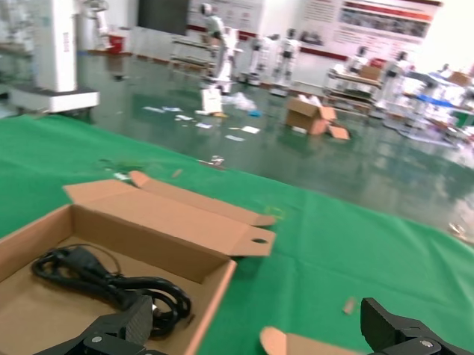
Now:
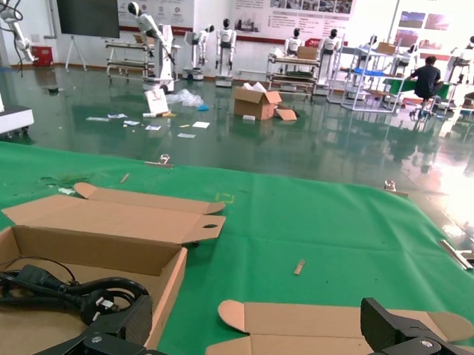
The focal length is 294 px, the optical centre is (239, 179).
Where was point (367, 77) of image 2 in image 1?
[431, 106]
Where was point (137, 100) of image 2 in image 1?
[192, 97]
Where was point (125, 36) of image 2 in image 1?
[192, 35]
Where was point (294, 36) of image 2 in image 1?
[359, 54]
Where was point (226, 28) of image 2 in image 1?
[290, 37]
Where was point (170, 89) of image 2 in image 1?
[225, 90]
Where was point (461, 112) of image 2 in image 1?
out of view
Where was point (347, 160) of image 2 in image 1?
[394, 189]
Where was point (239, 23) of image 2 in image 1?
[304, 35]
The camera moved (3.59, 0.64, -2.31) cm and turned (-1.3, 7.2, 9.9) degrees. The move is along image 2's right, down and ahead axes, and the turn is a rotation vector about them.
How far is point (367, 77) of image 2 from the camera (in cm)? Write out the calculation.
In image 1: (431, 106)
Lens distortion: small
Without the rotation = (431, 106) rotated by (1.3, -7.2, -9.9) degrees = (369, 77)
Disparity in x = 369 - 367 = 2 px, too small to triangulate
Depth by eye ≈ 517.5 cm
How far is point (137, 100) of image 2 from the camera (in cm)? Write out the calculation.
In image 1: (192, 97)
Lens distortion: small
Without the rotation = (192, 97) rotated by (1.3, -7.2, -9.9) degrees = (138, 100)
Disparity in x = 138 - 137 = 1 px, too small to triangulate
Depth by eye ≈ 456.0 cm
